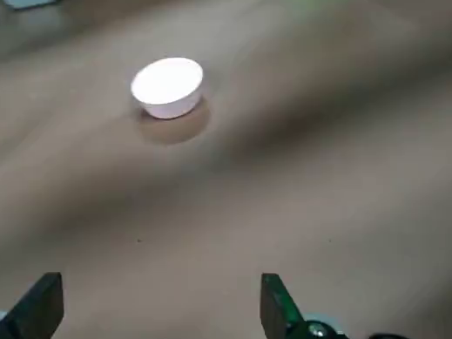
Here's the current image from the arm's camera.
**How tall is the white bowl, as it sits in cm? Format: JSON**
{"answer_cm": 3.5}

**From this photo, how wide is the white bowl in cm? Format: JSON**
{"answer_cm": 11.9}

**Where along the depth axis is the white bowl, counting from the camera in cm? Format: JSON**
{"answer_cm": 59.0}

